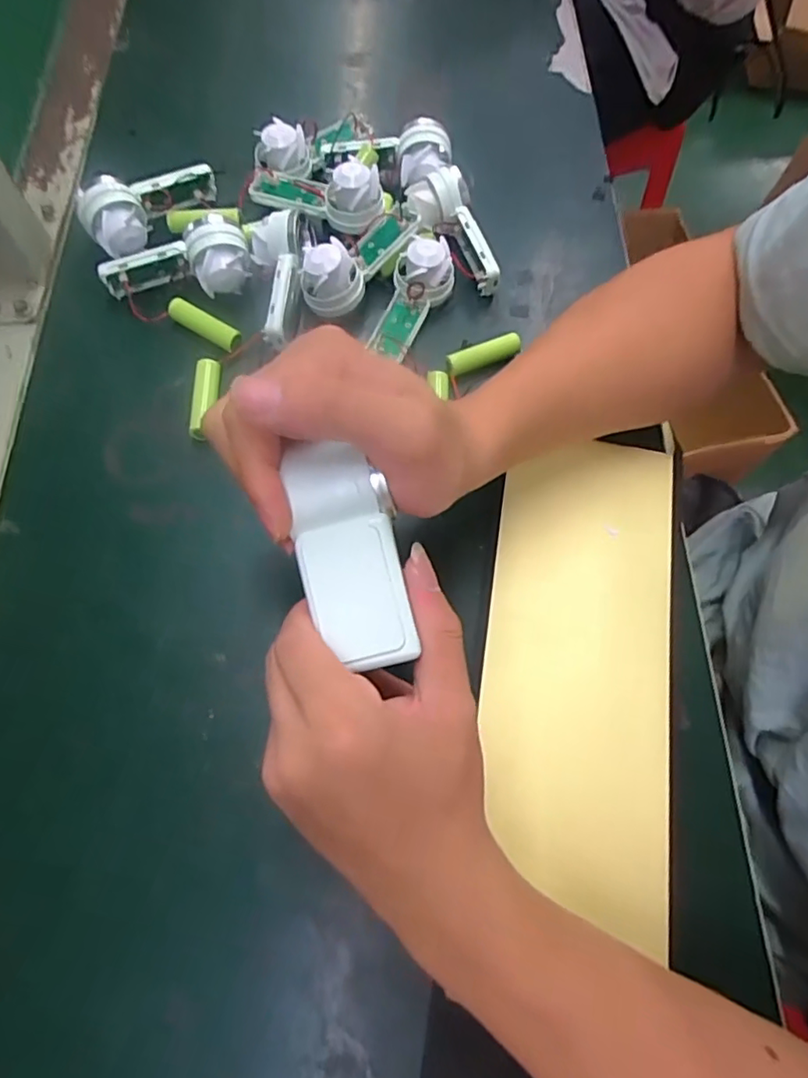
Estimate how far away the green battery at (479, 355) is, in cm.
38.0
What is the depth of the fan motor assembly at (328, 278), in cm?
37.3
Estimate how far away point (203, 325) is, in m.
0.370
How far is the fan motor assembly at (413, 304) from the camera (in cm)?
38.6
